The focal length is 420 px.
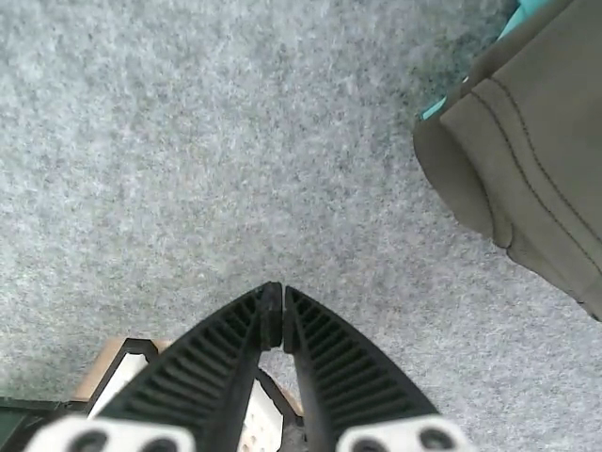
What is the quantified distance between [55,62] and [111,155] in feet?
0.135

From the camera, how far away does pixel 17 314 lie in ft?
0.736

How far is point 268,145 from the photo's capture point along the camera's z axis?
0.183m

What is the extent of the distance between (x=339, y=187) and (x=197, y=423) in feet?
0.421

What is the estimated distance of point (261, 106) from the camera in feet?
0.577

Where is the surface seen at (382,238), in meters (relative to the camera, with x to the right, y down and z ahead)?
(0.034, 0.006, 0.201)

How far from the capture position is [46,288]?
217 millimetres

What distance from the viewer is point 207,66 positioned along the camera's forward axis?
17.0cm

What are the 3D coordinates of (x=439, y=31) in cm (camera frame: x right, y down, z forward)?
(4.9, -7.4, 16.2)

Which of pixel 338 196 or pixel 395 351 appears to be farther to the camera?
pixel 395 351

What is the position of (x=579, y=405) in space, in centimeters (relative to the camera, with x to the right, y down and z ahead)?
(15.6, 10.3, 24.5)

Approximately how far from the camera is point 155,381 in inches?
3.44

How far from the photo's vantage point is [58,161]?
7.40 inches

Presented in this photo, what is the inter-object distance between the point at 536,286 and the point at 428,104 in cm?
10.9

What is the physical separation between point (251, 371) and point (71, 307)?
0.510 feet

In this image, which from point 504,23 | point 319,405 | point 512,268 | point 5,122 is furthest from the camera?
point 512,268

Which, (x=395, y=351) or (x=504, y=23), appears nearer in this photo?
(x=504, y=23)

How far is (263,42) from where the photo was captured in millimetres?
166

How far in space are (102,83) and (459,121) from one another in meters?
0.139

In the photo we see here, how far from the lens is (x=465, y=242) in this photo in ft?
0.659

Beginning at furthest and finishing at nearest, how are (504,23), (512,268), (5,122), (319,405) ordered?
(512,268)
(5,122)
(504,23)
(319,405)

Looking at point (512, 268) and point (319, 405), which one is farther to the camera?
point (512, 268)

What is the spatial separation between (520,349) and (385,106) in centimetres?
15.1
